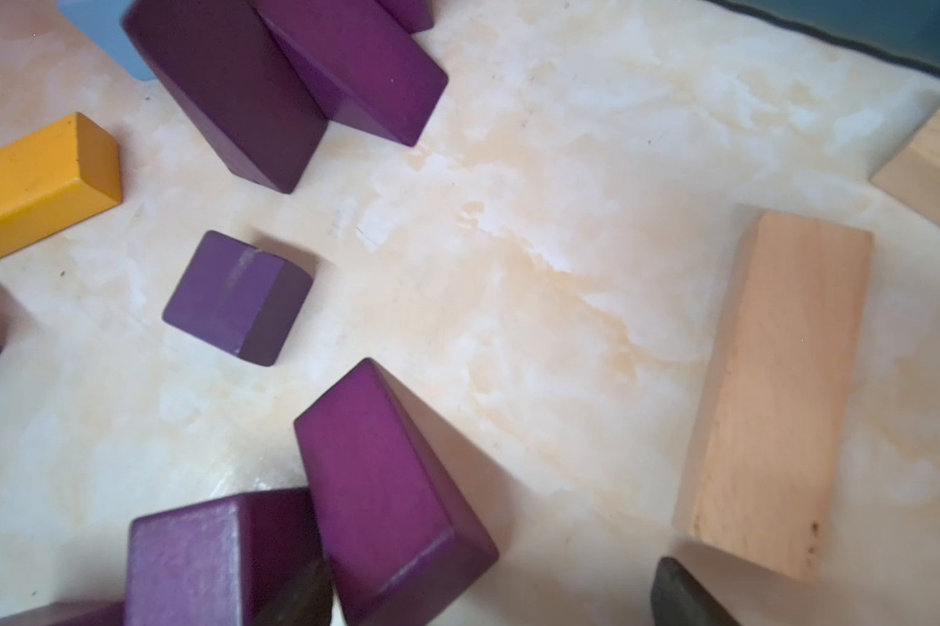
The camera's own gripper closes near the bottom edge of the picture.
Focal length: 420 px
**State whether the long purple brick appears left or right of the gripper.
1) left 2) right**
1

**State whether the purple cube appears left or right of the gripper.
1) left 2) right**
1

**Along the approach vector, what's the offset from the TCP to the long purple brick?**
0.3 inches

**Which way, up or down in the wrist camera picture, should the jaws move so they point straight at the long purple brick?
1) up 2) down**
1

